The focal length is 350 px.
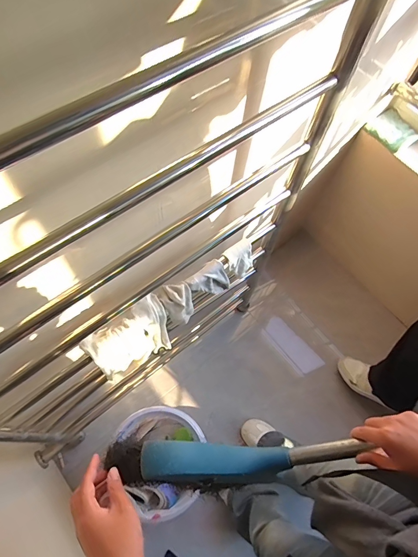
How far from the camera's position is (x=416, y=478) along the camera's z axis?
1.270 ft

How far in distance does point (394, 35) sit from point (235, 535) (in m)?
1.44

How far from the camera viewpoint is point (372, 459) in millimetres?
466

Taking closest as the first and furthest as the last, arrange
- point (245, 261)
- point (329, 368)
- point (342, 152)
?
point (245, 261), point (342, 152), point (329, 368)

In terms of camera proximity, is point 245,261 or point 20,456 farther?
point 20,456

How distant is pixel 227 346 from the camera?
1.35 metres

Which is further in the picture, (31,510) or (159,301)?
(31,510)

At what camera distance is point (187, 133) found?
0.56 metres

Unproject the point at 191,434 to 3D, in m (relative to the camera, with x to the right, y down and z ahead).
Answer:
(-0.051, 0.456, 1.022)

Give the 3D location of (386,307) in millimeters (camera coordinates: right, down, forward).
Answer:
(734, 119, 1446)

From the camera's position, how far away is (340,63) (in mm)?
497

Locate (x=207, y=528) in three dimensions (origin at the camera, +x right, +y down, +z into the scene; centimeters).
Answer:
(-0.5, 78.5, 110.1)

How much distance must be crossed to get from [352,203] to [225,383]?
0.82 metres

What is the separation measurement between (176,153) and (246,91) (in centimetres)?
15.1

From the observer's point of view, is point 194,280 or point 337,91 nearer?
point 337,91

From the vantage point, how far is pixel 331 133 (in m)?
0.98

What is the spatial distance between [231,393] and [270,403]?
143 mm

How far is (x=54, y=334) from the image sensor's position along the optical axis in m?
0.81

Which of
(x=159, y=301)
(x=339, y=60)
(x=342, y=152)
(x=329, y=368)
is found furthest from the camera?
(x=329, y=368)

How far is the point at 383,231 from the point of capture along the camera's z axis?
50.25 inches

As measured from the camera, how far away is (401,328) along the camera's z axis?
1433 mm

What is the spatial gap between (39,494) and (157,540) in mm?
387

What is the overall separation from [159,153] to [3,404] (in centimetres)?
63.6
